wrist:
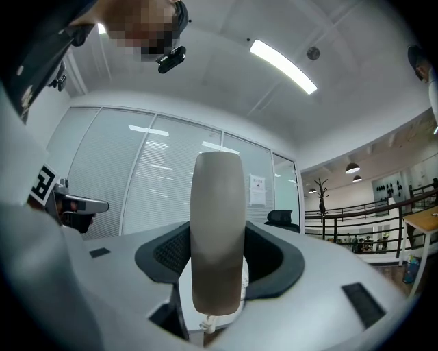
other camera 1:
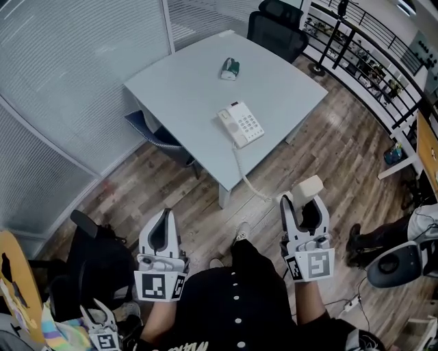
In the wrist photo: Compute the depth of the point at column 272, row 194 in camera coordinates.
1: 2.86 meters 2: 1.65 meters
2
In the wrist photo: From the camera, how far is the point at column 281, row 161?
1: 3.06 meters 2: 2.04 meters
2
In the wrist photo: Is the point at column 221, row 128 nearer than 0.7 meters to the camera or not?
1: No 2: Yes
1
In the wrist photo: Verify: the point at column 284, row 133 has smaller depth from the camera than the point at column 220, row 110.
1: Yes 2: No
2
